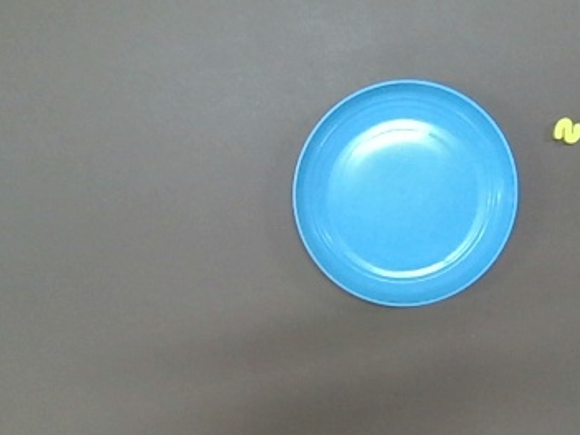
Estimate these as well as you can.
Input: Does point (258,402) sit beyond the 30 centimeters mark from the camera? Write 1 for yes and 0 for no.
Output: 1
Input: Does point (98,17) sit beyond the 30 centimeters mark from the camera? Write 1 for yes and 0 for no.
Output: 1
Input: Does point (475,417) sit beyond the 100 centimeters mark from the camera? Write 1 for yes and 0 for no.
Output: 0
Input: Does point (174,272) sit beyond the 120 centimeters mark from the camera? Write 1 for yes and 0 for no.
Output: 0
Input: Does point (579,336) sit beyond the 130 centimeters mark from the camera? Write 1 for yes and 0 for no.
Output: 0
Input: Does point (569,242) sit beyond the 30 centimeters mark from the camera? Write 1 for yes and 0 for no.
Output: 1
